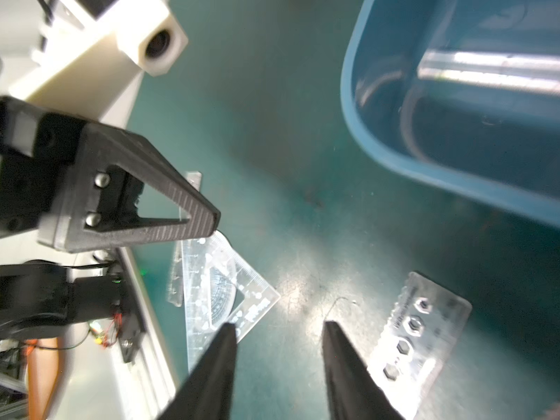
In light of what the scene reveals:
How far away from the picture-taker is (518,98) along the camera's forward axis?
0.448 feet

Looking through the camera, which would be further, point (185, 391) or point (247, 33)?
point (247, 33)

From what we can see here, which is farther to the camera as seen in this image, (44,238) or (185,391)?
(44,238)

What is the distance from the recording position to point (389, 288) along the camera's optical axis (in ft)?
0.52

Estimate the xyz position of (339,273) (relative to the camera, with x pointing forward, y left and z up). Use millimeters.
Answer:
(178, -44, -44)

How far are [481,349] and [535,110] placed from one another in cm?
12.2

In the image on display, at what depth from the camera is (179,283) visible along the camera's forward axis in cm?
29.0

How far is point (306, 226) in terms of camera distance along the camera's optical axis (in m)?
0.20

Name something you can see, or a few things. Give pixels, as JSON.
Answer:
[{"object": "small clear triangle ruler", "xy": [221, 291]}, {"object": "clear strip ruler", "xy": [176, 284]}]

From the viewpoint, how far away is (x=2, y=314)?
243mm

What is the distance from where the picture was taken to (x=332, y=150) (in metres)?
0.20

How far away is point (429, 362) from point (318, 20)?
0.27m

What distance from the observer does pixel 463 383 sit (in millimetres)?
131

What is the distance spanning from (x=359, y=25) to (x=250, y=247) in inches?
7.04

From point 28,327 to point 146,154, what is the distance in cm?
30.5

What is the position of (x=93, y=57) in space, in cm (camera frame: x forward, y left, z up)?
(10.3, 8.6, 6.6)

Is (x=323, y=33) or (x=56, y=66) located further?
(x=323, y=33)

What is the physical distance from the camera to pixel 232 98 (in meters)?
0.28
